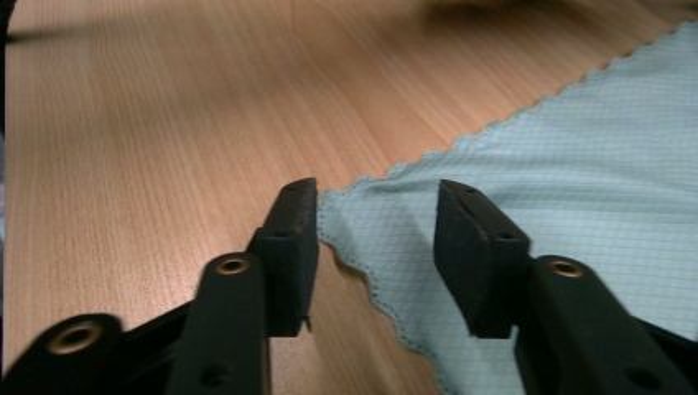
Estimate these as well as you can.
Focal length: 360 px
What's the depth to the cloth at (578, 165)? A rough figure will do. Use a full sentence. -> In this image, the depth of the cloth at (578, 165) is roughly 0.13m.
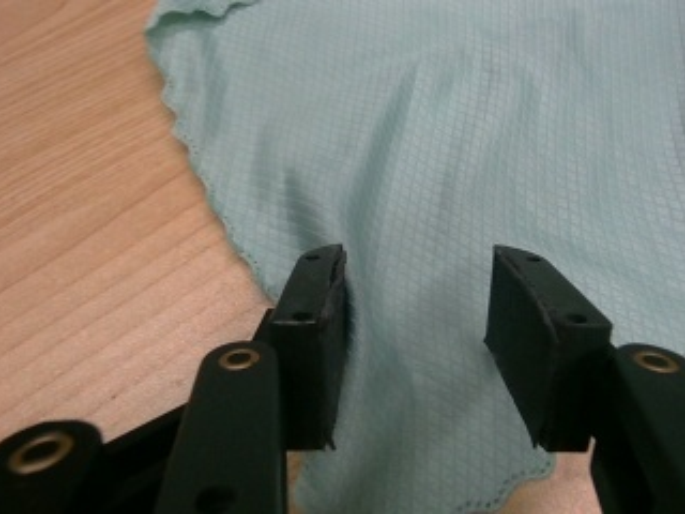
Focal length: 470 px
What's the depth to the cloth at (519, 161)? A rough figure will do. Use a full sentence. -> In this image, the depth of the cloth at (519, 161) is roughly 0.13m.
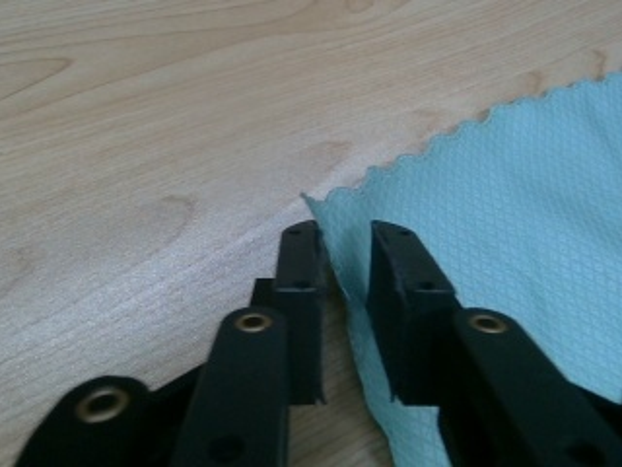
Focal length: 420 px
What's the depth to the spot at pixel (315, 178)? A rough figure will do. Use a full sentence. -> In this image, the depth of the spot at pixel (315, 178) is roughly 0.13m.
